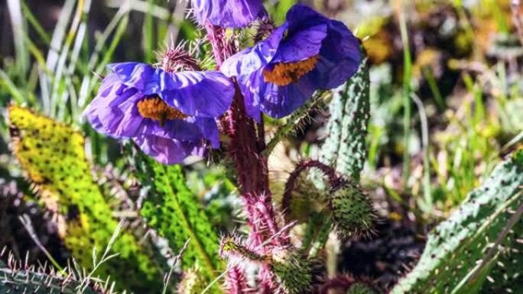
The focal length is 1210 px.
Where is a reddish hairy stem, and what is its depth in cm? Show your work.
Location: (248, 168)
Opposite edges: (221, 28), (269, 292)
Apparent size = √((269 - 221)² + (292 - 28)²) = 268 px
Actual size ≈ 10.1 cm
Distance = focal length × actual size / apparent size = 1210 × 10.1 / 268 = 45.6 cm
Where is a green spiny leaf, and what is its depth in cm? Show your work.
Location: (177, 213)
Opposite edges: (137, 152), (215, 277)
Apparent size = √((215 - 137)² + (277 - 152)²) = 147 px
Actual size ≈ 6.3 cm
Distance = focal length × actual size / apparent size = 1210 × 6.3 / 147 = 51.9 cm
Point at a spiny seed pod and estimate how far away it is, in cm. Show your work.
Location: (351, 211)
Opposite edges: (342, 187), (359, 234)
Apparent size = √((359 - 342)² + (234 - 187)²) = 50 px
Actual size ≈ 1.9 cm
Distance = focal length × actual size / apparent size = 1210 × 1.9 / 50 = 46.0 cm
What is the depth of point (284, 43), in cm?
41.7
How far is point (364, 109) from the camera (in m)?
0.510
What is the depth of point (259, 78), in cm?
42.3
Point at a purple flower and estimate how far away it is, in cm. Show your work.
Location: (160, 109)
Opposite edges: (90, 103), (223, 112)
Apparent size = √((223 - 90)² + (112 - 103)²) = 133 px
Actual size ≈ 4.8 cm
Distance = focal length × actual size / apparent size = 1210 × 4.8 / 133 = 43.7 cm
